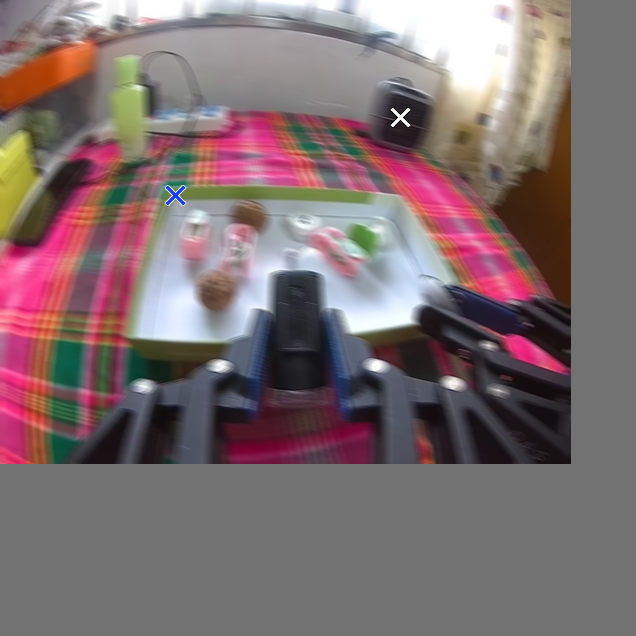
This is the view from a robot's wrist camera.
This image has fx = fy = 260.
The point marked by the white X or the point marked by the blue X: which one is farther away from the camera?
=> Seen from the camera, of the point marked by the white X and the point marked by the blue X the further one is the point marked by the white X.
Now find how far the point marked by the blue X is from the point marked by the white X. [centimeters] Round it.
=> Going straight from the point marked by the white X to the point marked by the blue X covers 40 centimetres.
